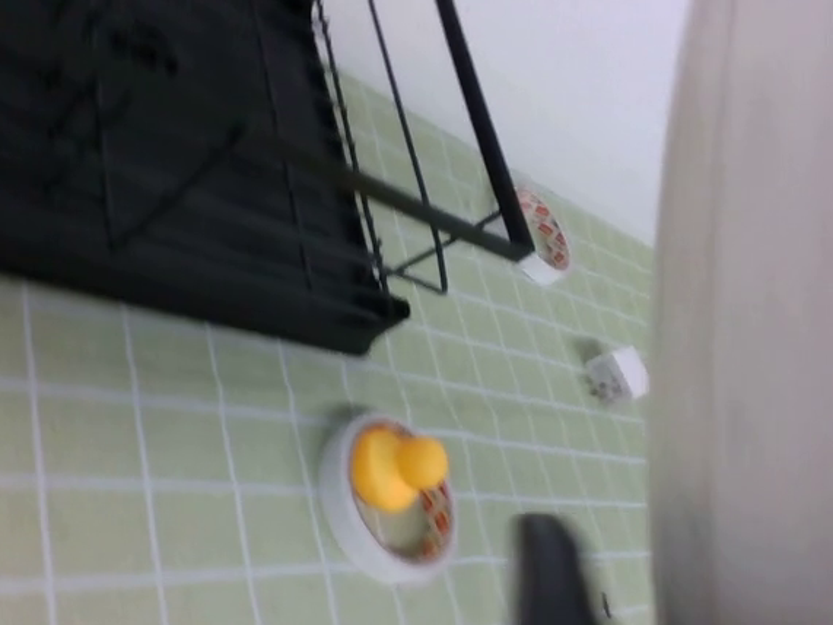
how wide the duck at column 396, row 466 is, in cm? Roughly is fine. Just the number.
5
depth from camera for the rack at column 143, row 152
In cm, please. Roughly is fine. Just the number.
48
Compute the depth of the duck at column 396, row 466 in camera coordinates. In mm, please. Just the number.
467
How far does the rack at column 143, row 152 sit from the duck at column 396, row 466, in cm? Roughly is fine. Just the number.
22
